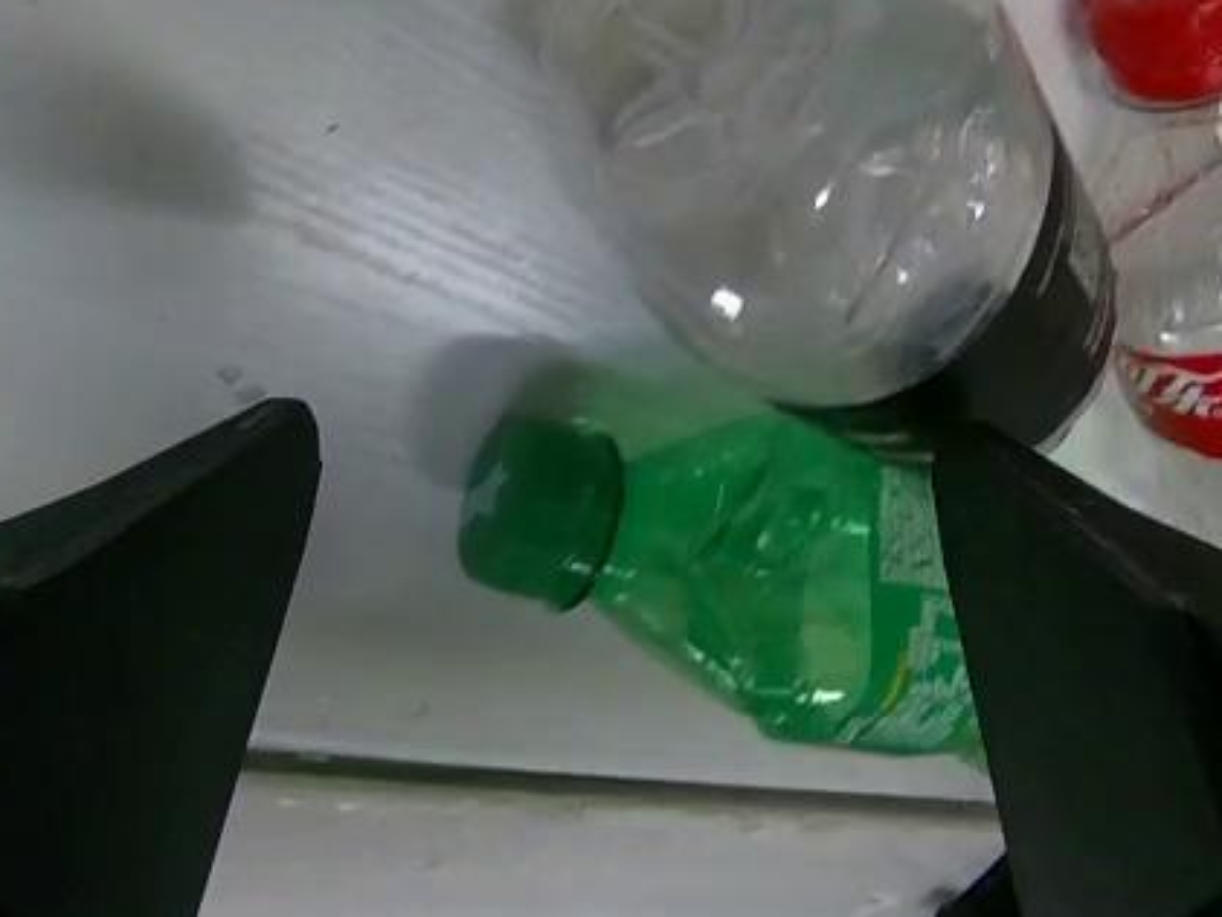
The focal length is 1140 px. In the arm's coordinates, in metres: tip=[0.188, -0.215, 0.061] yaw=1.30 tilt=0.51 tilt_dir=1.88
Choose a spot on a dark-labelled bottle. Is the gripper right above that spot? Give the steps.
Dark-labelled bottle: at (840, 158)
Where the gripper would land: (503, 256)
Gap right in the picture ≈ 0.024 m
Gap up in the picture ≈ 0.040 m
Picture right, in the arm's axes = (cos(yaw), sin(yaw)) = (cos(1.30), sin(1.30)) = (0.267, 0.964)
Picture up, in the arm's axes = (-sin(yaw), cos(yaw)) = (-0.964, 0.267)
Move = gap right × picture right + gap up × picture up = 0.024 × (0.267, 0.964) + 0.040 × (-0.964, 0.267) = (-0.032, 0.034) m
New position = tip + move = (0.188, -0.215) + (-0.032, 0.034) = (0.156, -0.181) m
Length of the move = √((-0.032)² + 0.034²) = 0.047 m
Lined up (within 0.02 m)? 0.047 ≥ 0.02, so no
